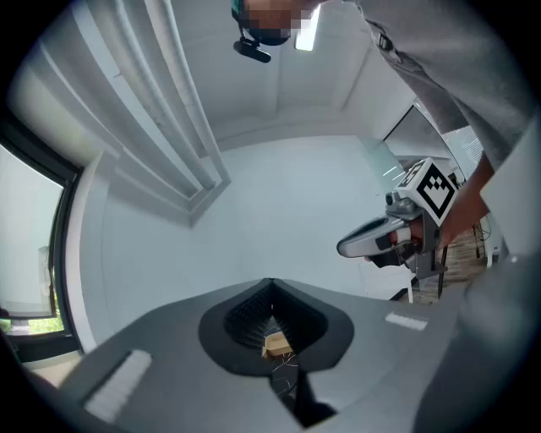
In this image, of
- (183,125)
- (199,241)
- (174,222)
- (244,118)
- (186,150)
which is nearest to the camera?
(186,150)

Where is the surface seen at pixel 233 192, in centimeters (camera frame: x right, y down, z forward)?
(-39.6, -27.1, 136.3)

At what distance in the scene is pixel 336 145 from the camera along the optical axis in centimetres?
160.8

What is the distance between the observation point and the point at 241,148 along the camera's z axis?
5.080 feet

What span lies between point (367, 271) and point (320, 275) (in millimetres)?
446

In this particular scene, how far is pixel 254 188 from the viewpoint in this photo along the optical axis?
1.376 m

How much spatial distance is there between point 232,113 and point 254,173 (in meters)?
1.298

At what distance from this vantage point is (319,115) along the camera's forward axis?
1844 mm

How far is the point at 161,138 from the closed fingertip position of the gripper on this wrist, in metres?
1.138

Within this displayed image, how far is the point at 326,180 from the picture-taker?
4.651 ft

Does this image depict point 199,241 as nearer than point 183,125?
Yes

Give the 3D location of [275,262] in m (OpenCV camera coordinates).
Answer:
(0.051, 0.434, 1.173)

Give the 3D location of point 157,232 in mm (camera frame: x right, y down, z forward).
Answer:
(-811, 116, 749)

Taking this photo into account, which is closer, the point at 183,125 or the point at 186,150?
the point at 186,150

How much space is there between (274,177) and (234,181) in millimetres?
456

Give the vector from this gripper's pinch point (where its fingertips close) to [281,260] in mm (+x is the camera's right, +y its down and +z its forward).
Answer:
(108, 358, 1068)

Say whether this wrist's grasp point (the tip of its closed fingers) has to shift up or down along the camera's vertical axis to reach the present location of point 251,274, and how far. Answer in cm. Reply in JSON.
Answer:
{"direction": "down", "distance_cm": 49.2}

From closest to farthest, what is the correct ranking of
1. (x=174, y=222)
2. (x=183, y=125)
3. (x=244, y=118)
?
(x=174, y=222)
(x=183, y=125)
(x=244, y=118)

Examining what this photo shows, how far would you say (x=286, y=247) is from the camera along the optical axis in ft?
3.970

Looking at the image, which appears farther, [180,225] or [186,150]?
[180,225]

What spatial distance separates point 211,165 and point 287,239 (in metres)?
1.285

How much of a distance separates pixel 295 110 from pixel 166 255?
2.745 meters

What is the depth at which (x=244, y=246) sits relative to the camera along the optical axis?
3.974 feet

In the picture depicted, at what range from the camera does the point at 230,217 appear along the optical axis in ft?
4.221

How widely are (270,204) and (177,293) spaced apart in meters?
1.137

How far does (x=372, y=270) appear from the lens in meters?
0.804

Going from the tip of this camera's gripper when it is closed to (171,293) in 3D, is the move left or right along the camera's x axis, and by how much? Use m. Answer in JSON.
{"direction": "left", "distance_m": 0.693}
